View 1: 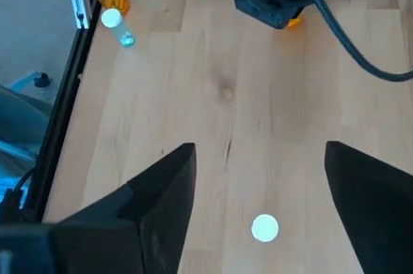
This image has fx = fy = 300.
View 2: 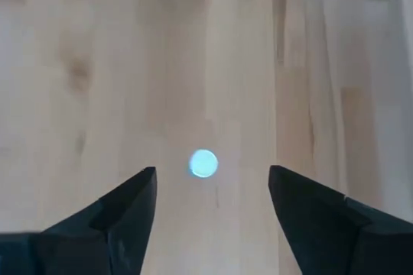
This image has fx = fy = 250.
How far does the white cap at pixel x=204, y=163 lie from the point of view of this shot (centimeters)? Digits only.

24

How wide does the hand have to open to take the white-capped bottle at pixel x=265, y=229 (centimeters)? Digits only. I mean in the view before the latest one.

3

